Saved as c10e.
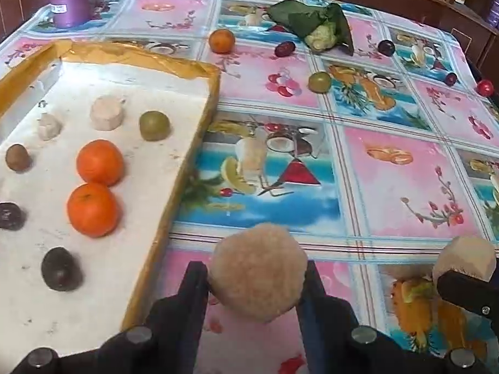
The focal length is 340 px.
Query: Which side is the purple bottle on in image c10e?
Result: Left
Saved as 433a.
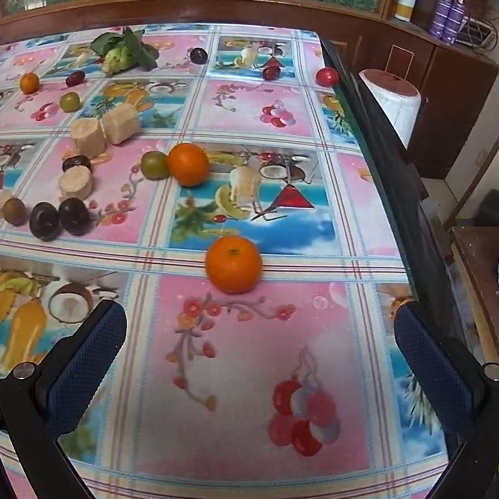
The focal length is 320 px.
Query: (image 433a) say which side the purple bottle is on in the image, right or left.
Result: Right
